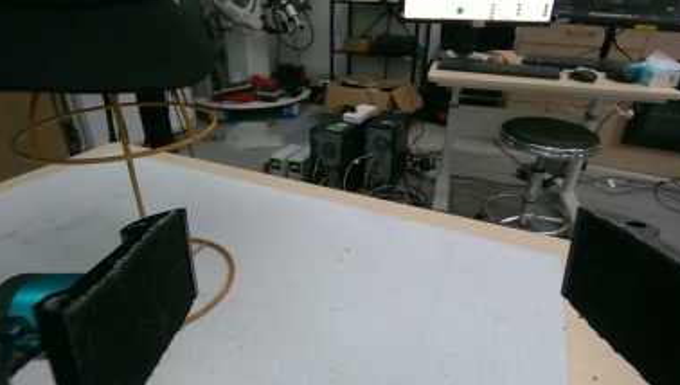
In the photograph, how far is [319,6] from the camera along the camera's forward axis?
10.987 feet

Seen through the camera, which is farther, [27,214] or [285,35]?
[285,35]

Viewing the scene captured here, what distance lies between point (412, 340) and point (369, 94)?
99.00 inches

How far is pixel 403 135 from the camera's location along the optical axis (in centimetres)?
200.8

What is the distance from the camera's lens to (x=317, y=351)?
1.136 feet

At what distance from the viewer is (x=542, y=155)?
1.28 m

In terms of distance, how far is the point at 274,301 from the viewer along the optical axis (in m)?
0.40

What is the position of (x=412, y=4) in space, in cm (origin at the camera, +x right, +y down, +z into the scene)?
(30.9, -79.9, 167.6)

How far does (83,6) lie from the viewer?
0.801ft

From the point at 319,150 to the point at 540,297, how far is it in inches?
57.79

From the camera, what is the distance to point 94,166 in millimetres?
699

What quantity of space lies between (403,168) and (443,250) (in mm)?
1657

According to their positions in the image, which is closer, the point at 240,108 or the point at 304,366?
the point at 304,366

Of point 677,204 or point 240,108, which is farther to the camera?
point 240,108

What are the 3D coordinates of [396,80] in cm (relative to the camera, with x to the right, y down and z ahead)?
(48.3, -95.8, 336.1)

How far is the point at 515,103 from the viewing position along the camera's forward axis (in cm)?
236.5

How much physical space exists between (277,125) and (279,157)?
1057 millimetres

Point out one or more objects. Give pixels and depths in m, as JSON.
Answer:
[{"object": "hat", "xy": [71, 31], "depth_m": 0.236}]
